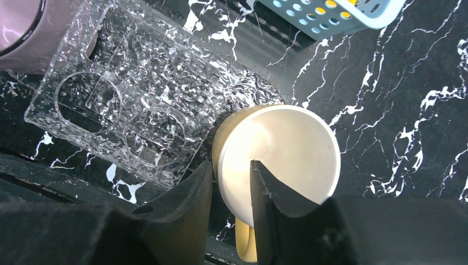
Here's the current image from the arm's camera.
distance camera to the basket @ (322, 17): 19.8 cm
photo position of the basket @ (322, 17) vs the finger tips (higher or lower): higher
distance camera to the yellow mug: 18.5 cm
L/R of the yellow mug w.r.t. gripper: right
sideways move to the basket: right 8.3 cm
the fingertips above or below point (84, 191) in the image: above
